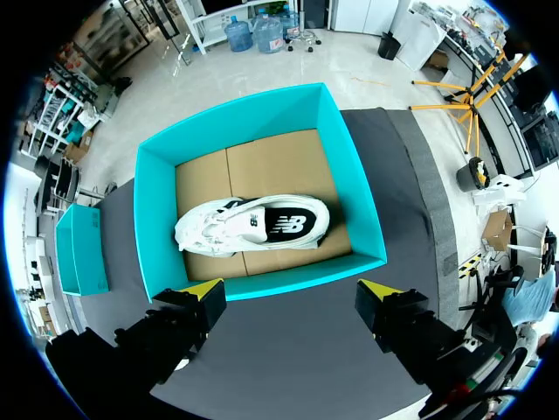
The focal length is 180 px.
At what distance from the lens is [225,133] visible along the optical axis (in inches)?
12.79

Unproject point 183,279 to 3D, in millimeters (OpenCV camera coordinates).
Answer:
(-231, 137, 329)

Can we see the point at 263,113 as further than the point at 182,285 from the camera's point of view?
No

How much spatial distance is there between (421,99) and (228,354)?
233.9cm

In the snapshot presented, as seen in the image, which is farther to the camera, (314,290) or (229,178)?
(229,178)

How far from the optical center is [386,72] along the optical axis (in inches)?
51.91

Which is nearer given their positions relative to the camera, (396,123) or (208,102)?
(396,123)

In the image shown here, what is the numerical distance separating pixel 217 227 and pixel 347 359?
15.74 inches

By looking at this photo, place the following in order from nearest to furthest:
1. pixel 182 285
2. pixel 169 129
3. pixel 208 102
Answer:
pixel 169 129
pixel 182 285
pixel 208 102

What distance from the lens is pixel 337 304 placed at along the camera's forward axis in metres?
0.335

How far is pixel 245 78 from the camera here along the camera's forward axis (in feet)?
4.392

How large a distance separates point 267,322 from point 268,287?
0.565ft

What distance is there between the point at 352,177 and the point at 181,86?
7.260ft

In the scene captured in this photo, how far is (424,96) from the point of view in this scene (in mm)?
1261

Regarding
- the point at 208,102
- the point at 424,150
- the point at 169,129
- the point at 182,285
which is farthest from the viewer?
the point at 208,102

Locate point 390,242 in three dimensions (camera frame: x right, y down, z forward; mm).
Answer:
(211, 58, 347)

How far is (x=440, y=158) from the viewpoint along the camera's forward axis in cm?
113.6

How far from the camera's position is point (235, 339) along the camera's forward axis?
0.330 m

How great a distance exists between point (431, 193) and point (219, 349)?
0.638 m

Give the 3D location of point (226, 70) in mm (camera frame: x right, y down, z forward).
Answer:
(-671, -1499, 1373)

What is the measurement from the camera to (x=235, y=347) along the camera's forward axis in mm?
327

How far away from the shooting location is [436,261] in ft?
1.102

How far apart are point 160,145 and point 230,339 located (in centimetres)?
44.2
